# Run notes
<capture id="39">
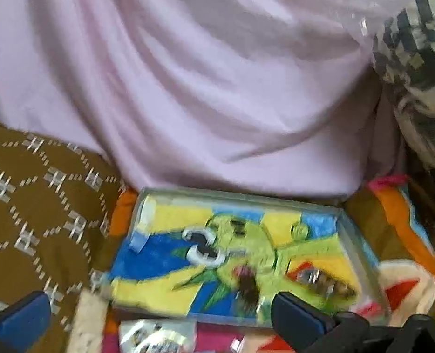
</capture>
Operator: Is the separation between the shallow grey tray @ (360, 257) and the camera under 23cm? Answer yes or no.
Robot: No.
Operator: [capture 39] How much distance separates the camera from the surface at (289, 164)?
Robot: Around 63.9cm.
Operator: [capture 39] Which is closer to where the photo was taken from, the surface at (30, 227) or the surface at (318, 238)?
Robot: The surface at (30, 227).
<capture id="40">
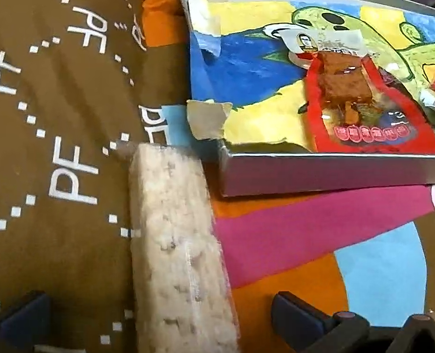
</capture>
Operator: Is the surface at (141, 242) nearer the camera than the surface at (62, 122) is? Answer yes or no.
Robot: Yes.
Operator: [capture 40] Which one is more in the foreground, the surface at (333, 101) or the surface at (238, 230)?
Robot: The surface at (238, 230).
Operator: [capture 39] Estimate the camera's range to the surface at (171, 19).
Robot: Around 54.1cm.
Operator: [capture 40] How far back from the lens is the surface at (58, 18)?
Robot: Around 18.5cm.
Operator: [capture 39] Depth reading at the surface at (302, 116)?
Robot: Around 62.6cm.
